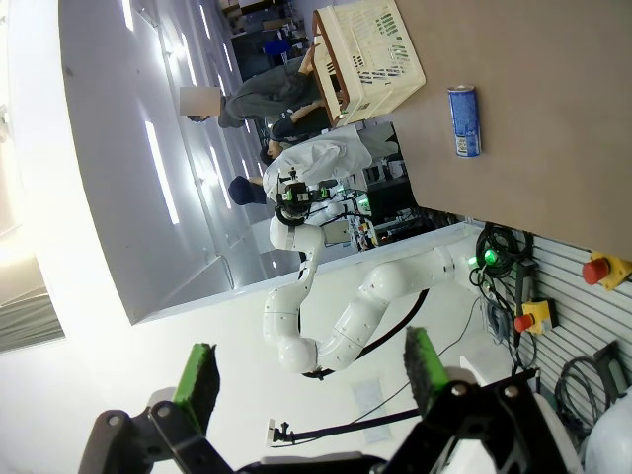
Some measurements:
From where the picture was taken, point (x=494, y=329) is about three feet away.
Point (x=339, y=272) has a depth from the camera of six feet.
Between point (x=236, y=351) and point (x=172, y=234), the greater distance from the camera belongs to point (x=172, y=234).
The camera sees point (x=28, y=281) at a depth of seven feet.
